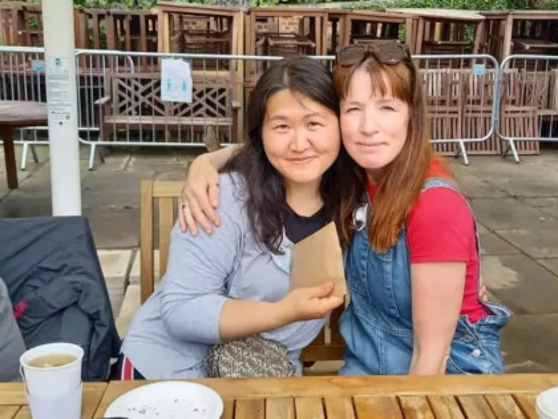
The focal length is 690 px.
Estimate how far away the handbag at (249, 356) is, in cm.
165.1
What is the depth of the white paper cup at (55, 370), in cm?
115.5
